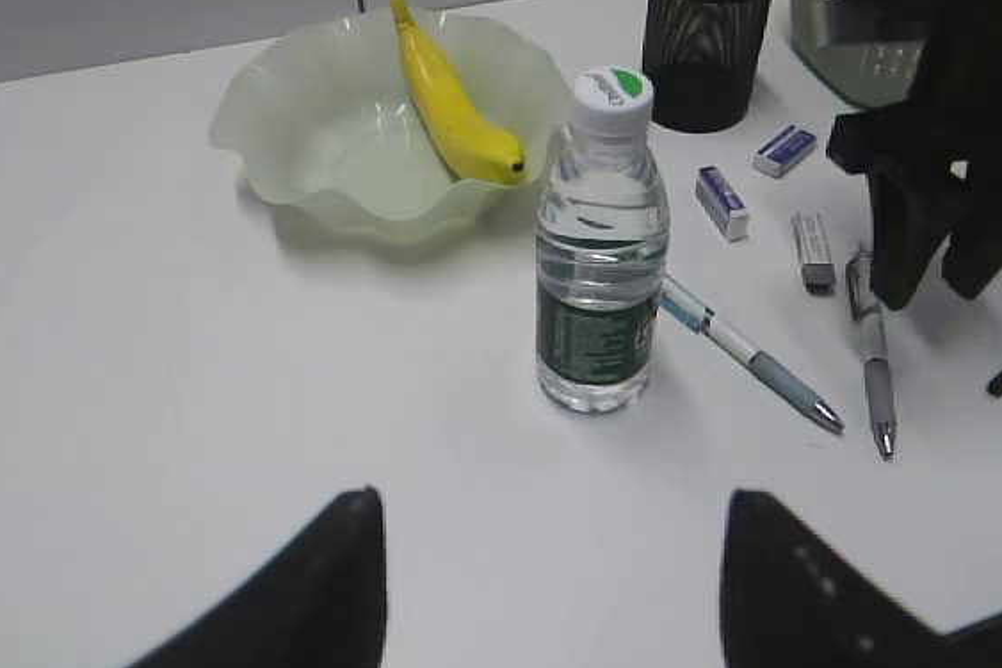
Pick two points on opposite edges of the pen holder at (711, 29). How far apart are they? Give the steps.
True span ≈ 7.5 cm
Edges: (645, 28), (762, 39)
Span in pixels = √((762 − 645)² + (39 − 28)²) = 118 px
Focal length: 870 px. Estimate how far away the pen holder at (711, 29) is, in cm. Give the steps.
Depth = focal length × true span / span in pixels = 870 × 7.5 / 118 = 55.3 cm
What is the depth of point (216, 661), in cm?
7.7
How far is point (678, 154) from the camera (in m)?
0.583
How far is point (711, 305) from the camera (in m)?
0.487
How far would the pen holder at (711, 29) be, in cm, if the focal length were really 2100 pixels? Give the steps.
Depth = focal length × true span / span in pixels = 2100 × 7.5 / 118 = 133.5 cm
